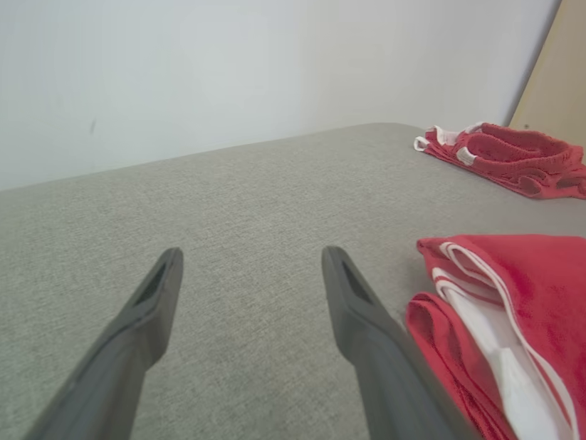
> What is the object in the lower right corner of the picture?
It is a red piece of cloth with white parts, folded or bunched up.
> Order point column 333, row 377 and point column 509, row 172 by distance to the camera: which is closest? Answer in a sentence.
Of point column 333, row 377 and point column 509, row 172, the one in front from the camera's view is point column 333, row 377.
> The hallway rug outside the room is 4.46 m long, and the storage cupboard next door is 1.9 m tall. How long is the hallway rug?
The hallway rug is 4.46 m long.
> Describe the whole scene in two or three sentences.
A gripper with two dark fingers is held over a broad grey surface. Two red and white cloth items lie on the right side, one close by and one farther back. Behind the surface is a plain pale wall, with a tan panel at the top right.
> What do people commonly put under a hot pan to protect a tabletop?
A trivet
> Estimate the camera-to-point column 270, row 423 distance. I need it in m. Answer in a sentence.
Measured from the camera, point column 270, row 423 is 0.14 metres away.
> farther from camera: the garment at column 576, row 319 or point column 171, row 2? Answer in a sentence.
Between point column 171, row 2 and the garment at column 576, row 319, the one that lies farther from the camera is point column 171, row 2.
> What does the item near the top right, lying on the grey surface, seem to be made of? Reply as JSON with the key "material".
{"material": "fabric"}
